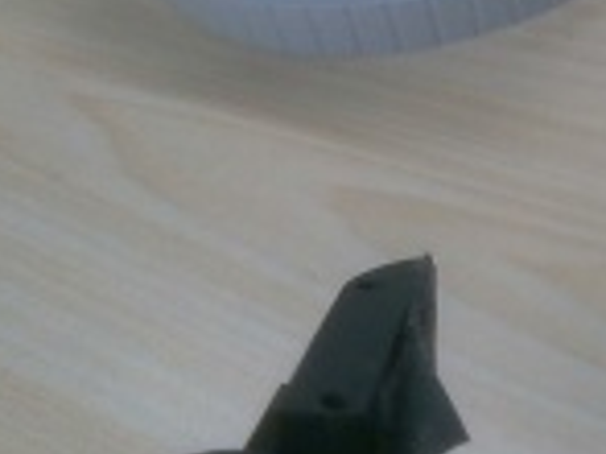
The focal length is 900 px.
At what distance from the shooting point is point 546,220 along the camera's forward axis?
7.00 inches

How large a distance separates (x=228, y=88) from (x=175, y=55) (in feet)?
0.077

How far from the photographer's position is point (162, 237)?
0.209m

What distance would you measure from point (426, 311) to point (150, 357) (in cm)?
10.0

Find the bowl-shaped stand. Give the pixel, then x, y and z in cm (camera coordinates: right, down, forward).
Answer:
(389, 10), at (2.1, -5.2, 21.9)

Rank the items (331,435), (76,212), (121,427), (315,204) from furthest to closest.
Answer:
(76,212), (315,204), (121,427), (331,435)

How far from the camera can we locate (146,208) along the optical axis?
21.6 cm

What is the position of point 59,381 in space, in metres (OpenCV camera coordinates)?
(-0.046, 0.031, 0.191)

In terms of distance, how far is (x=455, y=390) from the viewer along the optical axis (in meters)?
0.160

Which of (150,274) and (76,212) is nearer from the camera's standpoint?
(150,274)

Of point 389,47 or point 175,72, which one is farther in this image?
point 175,72

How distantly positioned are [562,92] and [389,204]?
4.8cm

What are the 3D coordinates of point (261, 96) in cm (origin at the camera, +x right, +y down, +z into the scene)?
(-0.9, -3.2, 23.1)

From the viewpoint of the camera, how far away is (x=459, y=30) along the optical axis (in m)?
0.220

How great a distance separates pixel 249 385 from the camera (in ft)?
0.575

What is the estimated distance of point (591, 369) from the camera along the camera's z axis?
15.3cm

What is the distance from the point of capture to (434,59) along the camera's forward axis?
0.723ft

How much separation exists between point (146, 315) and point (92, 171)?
0.050 metres
